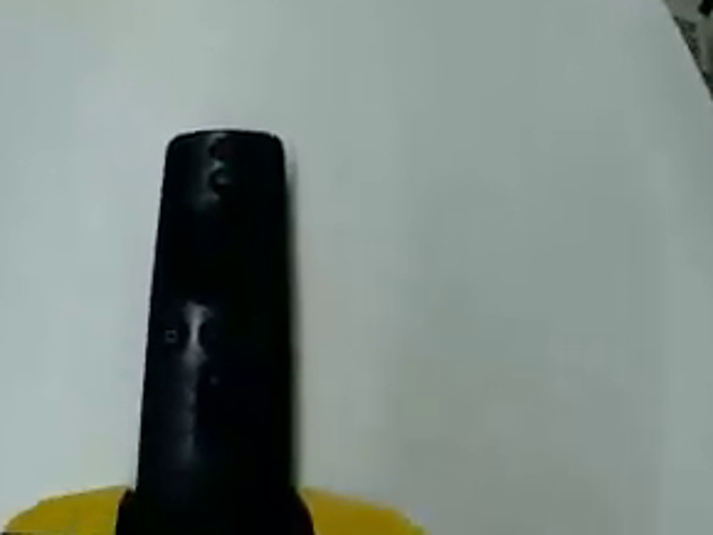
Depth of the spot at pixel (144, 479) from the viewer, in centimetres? About 10.6 cm.
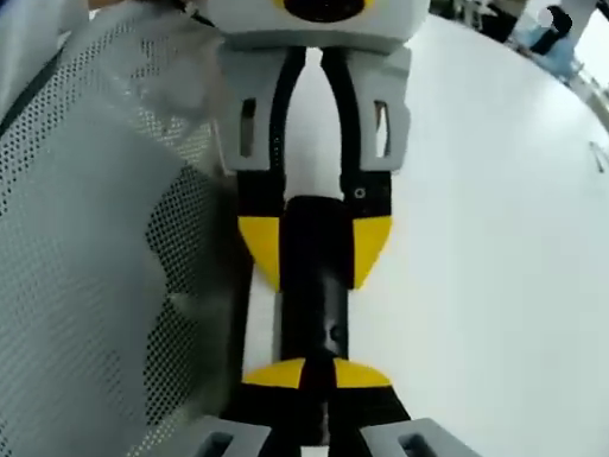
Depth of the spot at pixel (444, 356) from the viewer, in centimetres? About 12.9 cm.
